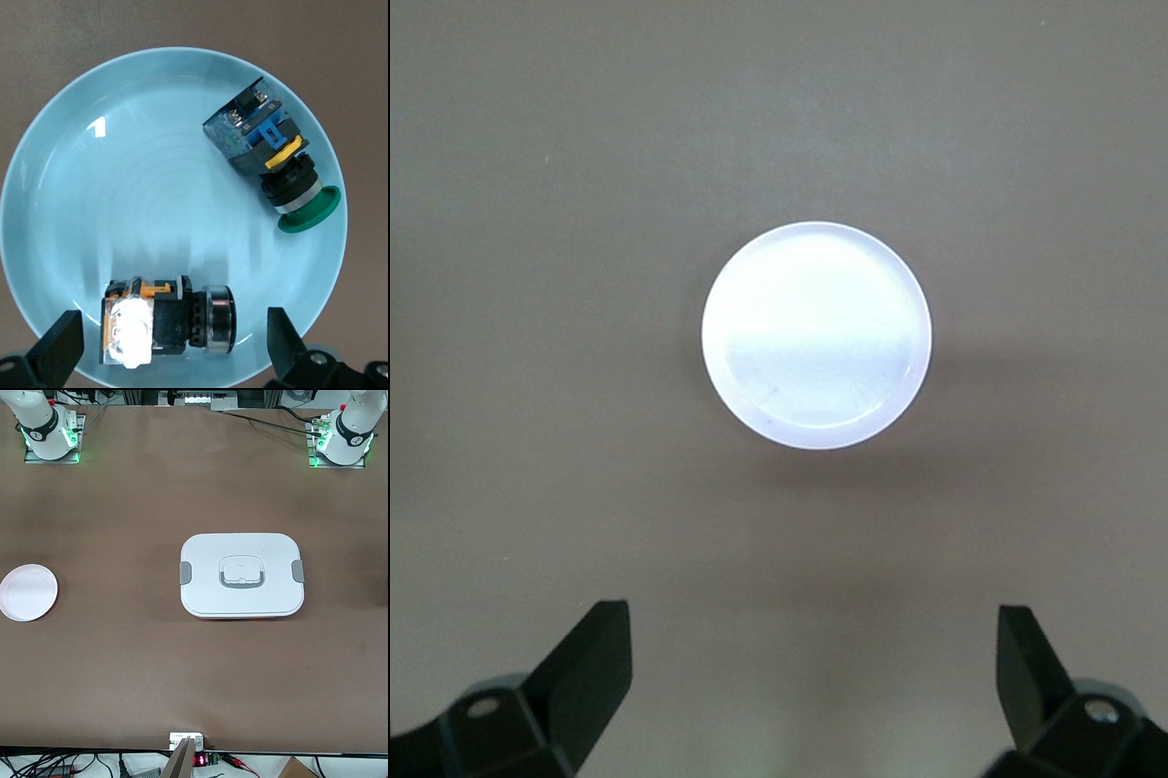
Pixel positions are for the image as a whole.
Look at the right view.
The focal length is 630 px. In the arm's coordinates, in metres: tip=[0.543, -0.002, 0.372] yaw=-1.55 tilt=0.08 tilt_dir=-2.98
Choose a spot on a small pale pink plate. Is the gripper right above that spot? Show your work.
Small pale pink plate: pixel (815, 334)
Going straight down, the gripper lands at: (838, 379)
Gap right in the image ≈ -0.018 m
Gap up in the image ≈ 0.037 m
Image right, in the arm's axes = (cos(yaw), sin(yaw)) = (cos(-1.55), sin(-1.55)) = (0.021, -1.000)
Image up, in the arm's axes = (-sin(yaw), cos(yaw)) = (1.000, 0.021)
Move = gap right × image right + gap up × image up = -0.018 × (0.021, -1.000) + 0.037 × (1.000, 0.021) = (0.037, 0.019) m
New position = tip + move = (0.543, -0.002) + (0.037, 0.019) = (0.580, 0.017) m
Length of the move = √(0.037² + 0.019²) = 0.042 m
Lined up (within 0.02 m)? 0.042 ≥ 0.02, so no
